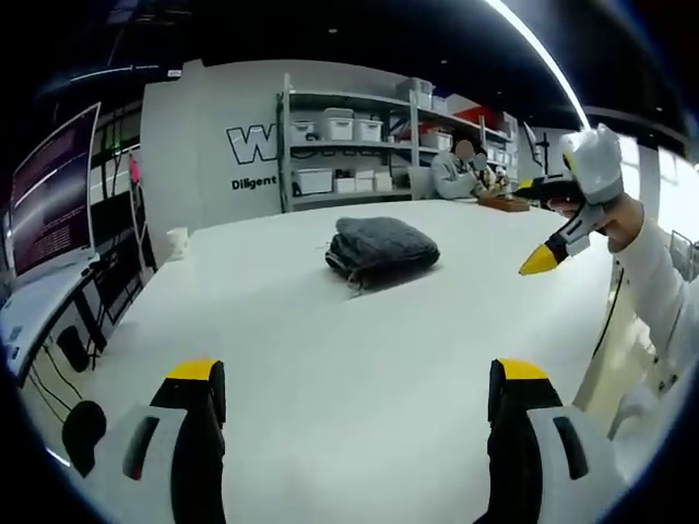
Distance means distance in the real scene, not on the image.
Input: How far are the point at (x=239, y=159) and the point at (x=199, y=110) from each other? A rough figure will do.
Output: 0.8 m
Input: What's the distance to the point at (x=406, y=216) from the camera position? A rough figure will do.
Output: 0.9 m
Input: What depth would a depth sensor at the camera report for the point at (x=239, y=159)? A rough figure will do.
Output: 2.2 m
Input: how far the point at (x=273, y=186) from the point at (x=431, y=198)
A rough figure will do.
Output: 1.8 m
Input: If I'm looking through this camera, how far away is the point at (x=431, y=198)? A rough figure will do.
Output: 1.8 m
